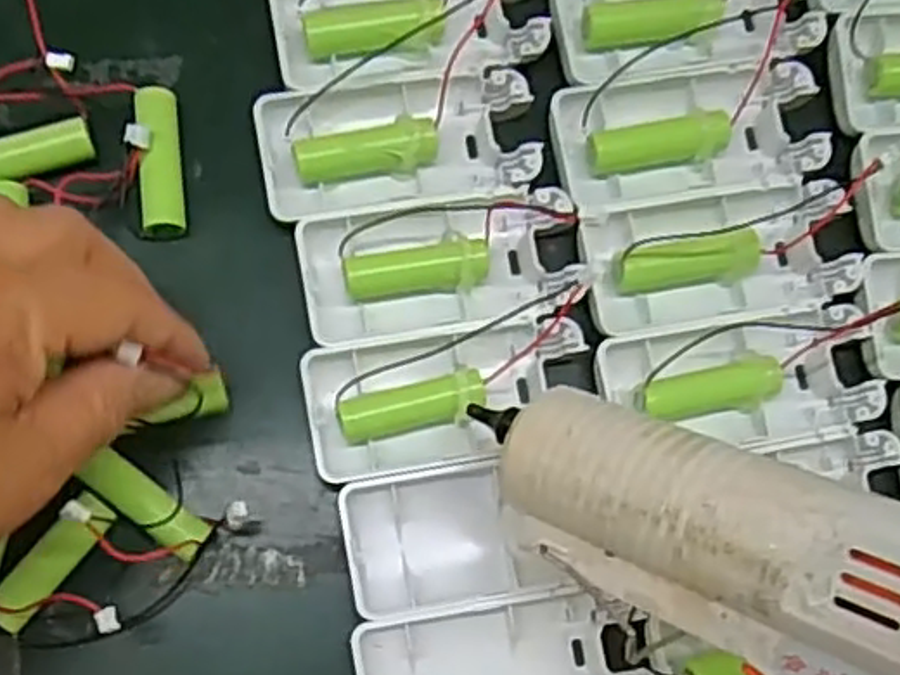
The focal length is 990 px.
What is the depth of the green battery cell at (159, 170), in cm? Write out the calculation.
Edges: (155, 86), (165, 235)
Real size ~ 5.1 cm
Size in pixels = sqrt((165 - 155)**2 + (235 - 86)**2) = 149 px
Depth = focal length * real size / size in pixels = 990 * 5.1 / 149 = 33.9 cm
